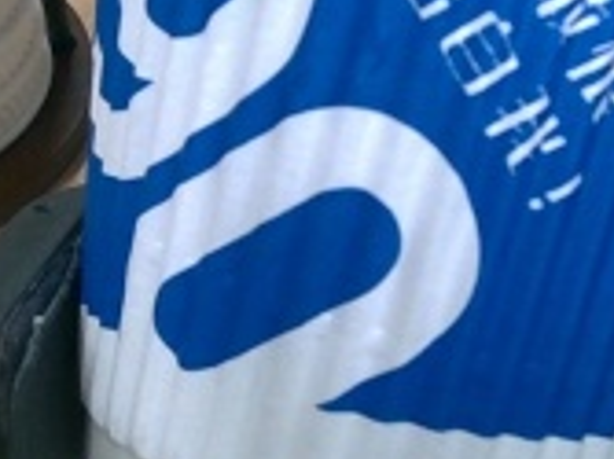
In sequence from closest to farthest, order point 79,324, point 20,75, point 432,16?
point 432,16 < point 79,324 < point 20,75

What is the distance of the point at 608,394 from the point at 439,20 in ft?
0.108

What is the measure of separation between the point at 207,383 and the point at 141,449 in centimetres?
1.0

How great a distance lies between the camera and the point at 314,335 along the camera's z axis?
61 mm

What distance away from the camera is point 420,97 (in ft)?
0.179

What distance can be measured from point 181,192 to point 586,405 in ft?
0.117

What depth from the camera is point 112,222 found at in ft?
0.218

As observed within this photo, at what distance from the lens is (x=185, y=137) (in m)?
0.060

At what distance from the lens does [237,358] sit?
0.063 m

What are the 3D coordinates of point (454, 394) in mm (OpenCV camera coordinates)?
(11, 13, 62)

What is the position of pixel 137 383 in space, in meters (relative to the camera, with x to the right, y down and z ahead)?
(-0.014, 0.013, 0.068)

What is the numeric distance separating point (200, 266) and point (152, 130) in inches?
0.44

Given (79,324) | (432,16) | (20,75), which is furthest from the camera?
(20,75)

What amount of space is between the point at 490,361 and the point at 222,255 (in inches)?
0.86

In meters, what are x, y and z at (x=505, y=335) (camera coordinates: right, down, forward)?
(0.015, 0.008, 0.060)

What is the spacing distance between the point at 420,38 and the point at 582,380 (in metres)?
0.030

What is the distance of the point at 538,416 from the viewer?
6.3cm

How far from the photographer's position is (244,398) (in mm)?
63

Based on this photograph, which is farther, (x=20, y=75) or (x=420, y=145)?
(x=20, y=75)

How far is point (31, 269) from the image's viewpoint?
0.251 ft

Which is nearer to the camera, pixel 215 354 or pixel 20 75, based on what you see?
pixel 215 354

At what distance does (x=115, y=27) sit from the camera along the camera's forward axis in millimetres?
62

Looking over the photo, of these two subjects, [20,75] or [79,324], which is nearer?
[79,324]
